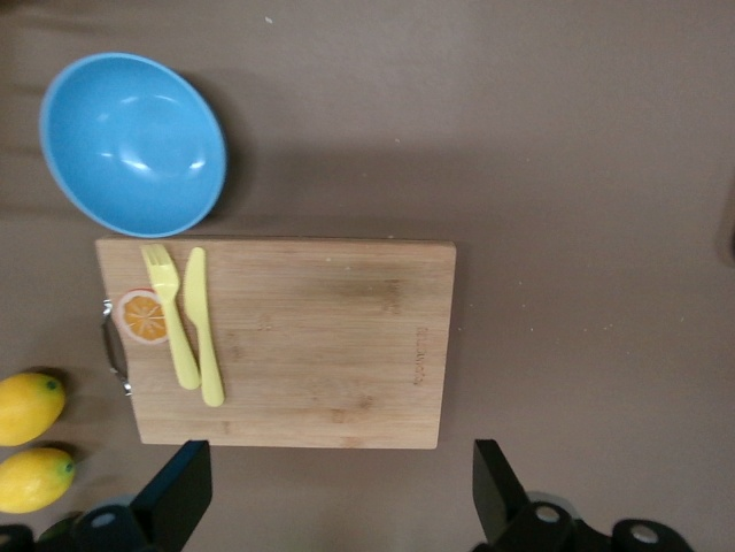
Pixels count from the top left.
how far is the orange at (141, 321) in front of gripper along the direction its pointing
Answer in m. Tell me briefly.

Around 0.26 m to go.

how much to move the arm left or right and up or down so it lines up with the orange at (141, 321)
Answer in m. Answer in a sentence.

That's 0.21 m left and 0.00 m up.

